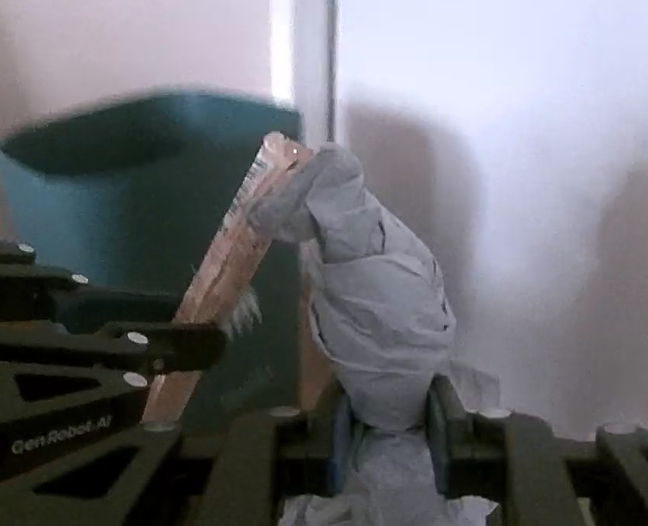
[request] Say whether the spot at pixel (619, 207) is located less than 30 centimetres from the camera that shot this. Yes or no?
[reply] No
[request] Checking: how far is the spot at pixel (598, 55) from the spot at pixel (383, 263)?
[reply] 449 millimetres
